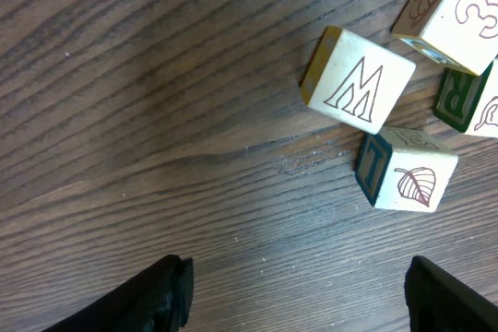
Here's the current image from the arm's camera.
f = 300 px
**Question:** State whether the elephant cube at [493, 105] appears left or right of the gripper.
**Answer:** Right.

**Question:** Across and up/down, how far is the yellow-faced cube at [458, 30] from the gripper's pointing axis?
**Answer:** Right 0.059 meters, then up 0.069 meters.

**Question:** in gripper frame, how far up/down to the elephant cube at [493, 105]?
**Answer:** Up 0.043 meters.

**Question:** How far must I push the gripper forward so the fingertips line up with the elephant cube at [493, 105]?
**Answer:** Roughly 0.042 meters.

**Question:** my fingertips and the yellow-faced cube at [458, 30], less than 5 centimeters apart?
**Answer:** No.

